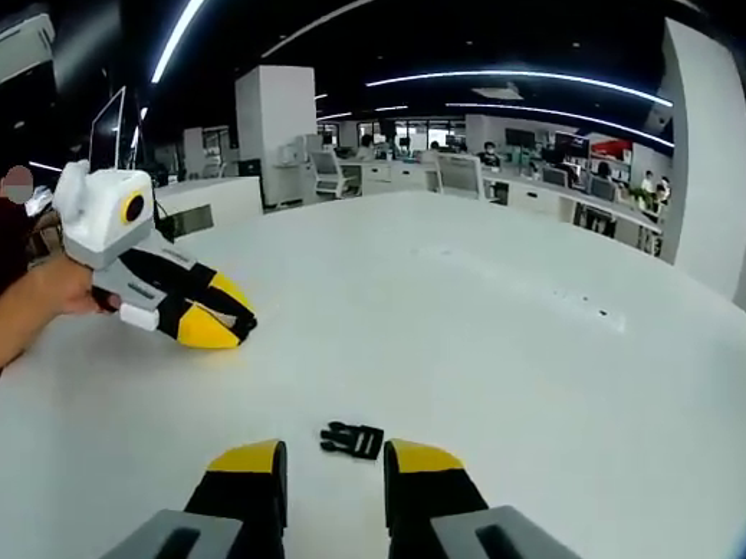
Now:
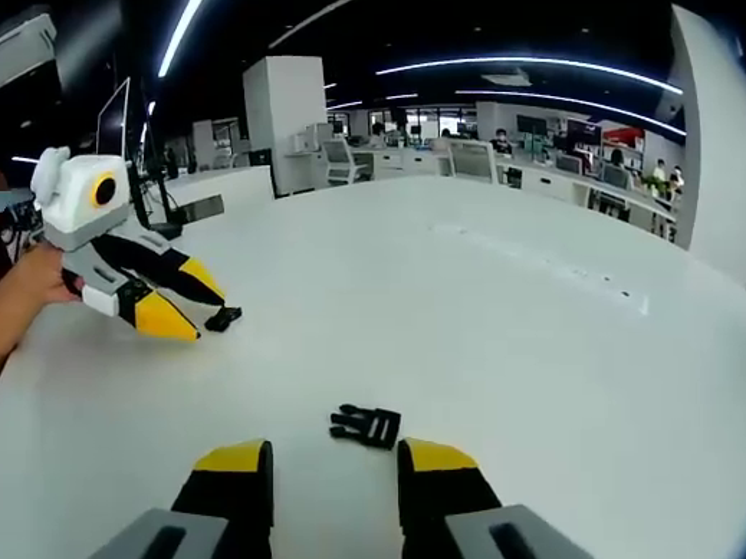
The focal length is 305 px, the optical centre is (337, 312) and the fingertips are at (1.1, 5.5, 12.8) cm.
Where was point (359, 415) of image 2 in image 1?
[346, 431]
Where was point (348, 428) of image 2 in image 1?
[337, 444]
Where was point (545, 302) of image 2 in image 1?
[526, 324]
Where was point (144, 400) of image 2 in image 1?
[154, 407]
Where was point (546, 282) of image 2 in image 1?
[530, 302]
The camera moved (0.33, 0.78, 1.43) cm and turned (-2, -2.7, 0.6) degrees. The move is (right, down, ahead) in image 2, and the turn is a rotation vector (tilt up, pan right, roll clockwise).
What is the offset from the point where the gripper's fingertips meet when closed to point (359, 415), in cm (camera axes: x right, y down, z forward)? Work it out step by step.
Same point in image 1: (346, 431)
Lens distortion: small
Corrected for the turn = (346, 431) rotated by (2, 2.7, -0.6) degrees = (361, 419)
Shift in y = 419 − 415 = 4 px, too small to triangulate
Estimated depth ≈ 14.4 cm
Right of the camera ≈ 1.1 cm
Down from the camera ≈ 5.1 cm
From the fingertips = (right, down, depth) − fingertips = (1.1, 5.1, 14.4) − (1.1, 5.5, 12.8) = (0.0, -0.4, 1.6) cm
If I closed now, would that point be between the fingertips? no
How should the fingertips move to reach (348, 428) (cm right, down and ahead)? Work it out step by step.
Same point in image 1: (337, 444)
Lens distortion: small
Corrected for the turn = (337, 444) rotated by (2, 2.7, -0.6) degrees = (353, 432)
Shift in x = 353 − 348 = 5 px, too small to triangulate
Estimated depth ≈ 13.8 cm
Right of the camera ≈ 0.5 cm
Down from the camera ≈ 5.6 cm
From the fingertips = (right, down, depth) − fingertips = (0.5, 5.6, 13.8) − (1.1, 5.5, 12.8) = (-0.6, 0.1, 1.0) cm
If I closed now, would that point be between the fingertips? maybe
